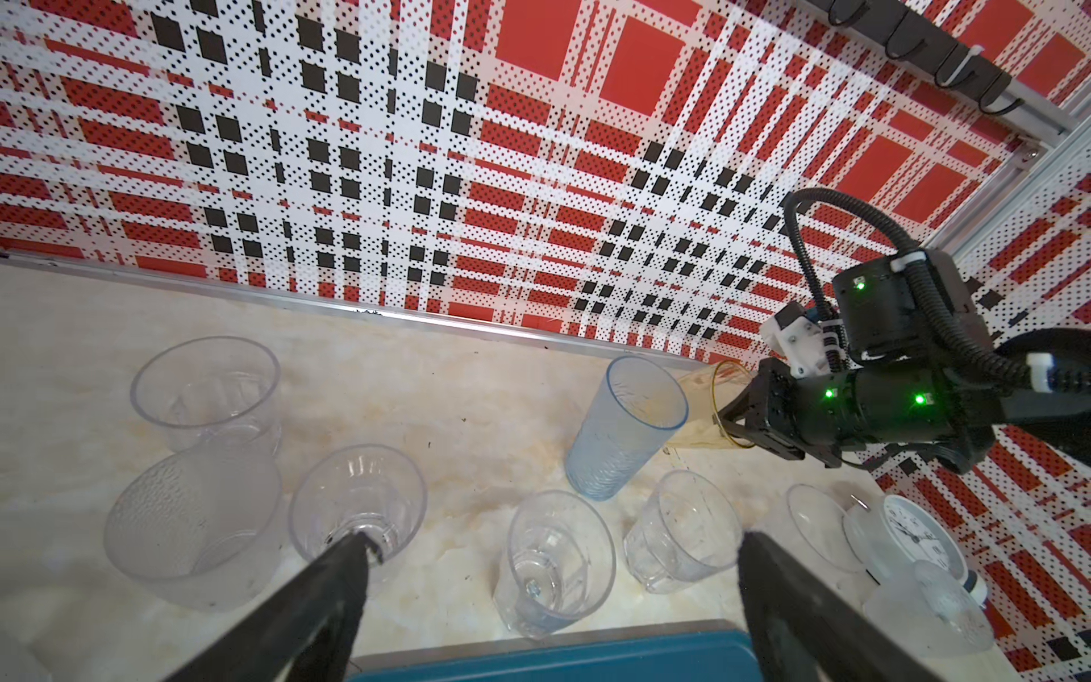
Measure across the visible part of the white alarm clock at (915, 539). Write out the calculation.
Real size ≈ 12.7 cm
Opposite edges: (847, 538), (953, 540)
Size in pixels = sqrt((953 - 847)^2 + (540 - 538)^2) = 106 px
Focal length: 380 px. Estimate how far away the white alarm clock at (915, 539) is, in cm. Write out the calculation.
Depth = focal length * real size / size in pixels = 380 * 12.7 / 106 = 45.5 cm
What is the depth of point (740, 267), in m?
0.611
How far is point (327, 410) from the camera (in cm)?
39.4
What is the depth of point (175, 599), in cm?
22.8
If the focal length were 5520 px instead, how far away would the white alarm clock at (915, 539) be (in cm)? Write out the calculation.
Depth = focal length * real size / size in pixels = 5520 * 12.7 / 106 = 661.4 cm
